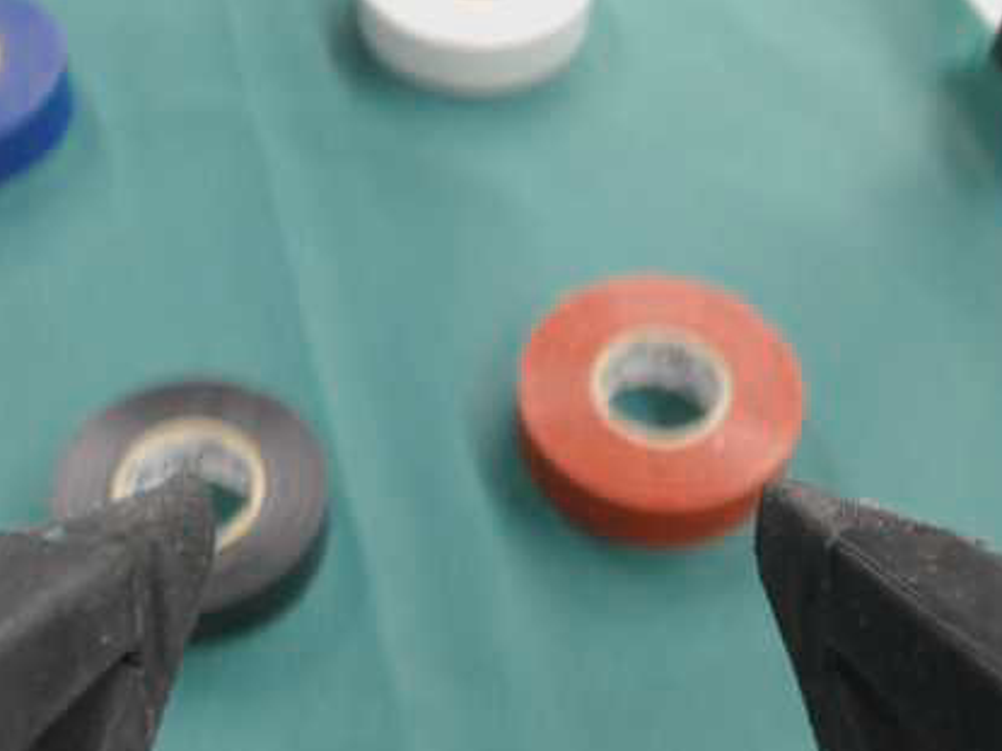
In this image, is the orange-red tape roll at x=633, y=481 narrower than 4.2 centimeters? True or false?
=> False.
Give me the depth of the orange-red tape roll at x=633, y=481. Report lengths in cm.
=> Approximately 38 centimeters.
